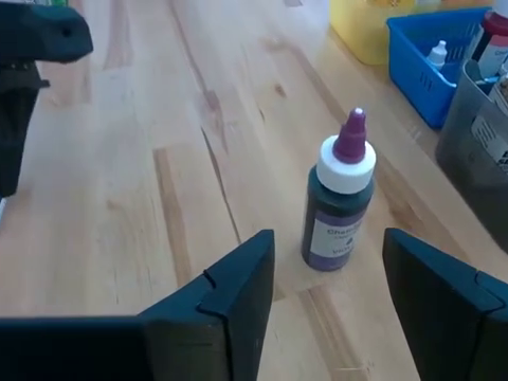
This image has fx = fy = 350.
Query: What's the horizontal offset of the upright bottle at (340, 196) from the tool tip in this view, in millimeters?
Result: 7 millimetres to the right.
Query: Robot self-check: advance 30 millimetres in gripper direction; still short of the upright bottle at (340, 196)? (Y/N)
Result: Y.
